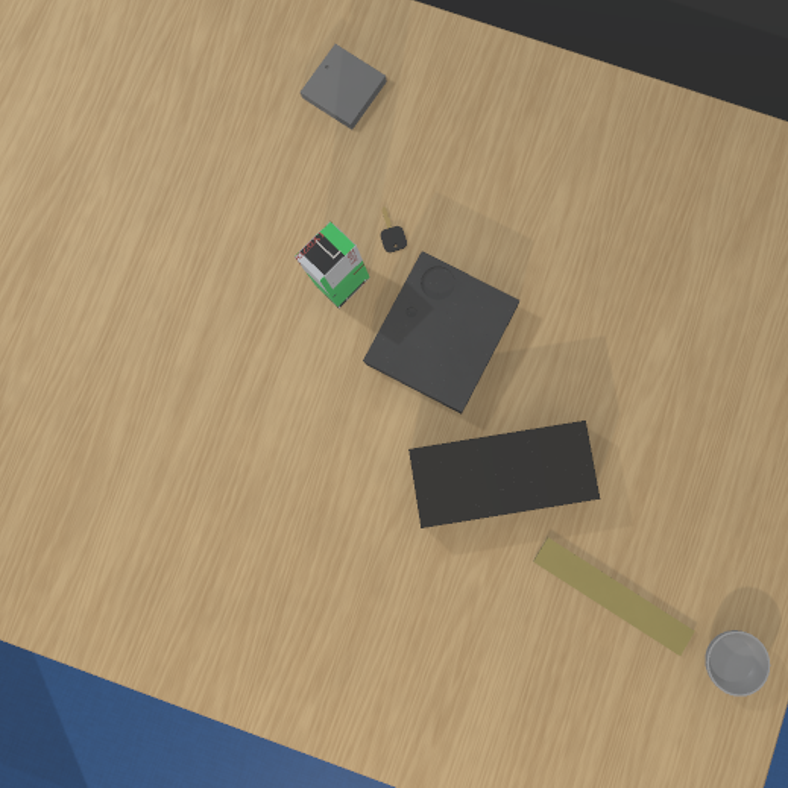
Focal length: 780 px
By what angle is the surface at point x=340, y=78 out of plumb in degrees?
90

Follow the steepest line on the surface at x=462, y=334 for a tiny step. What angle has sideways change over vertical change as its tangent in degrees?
90

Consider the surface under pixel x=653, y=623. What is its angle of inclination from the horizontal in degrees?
0

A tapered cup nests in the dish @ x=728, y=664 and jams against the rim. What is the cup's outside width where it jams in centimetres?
6

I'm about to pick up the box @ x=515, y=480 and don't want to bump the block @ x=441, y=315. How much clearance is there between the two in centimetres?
3

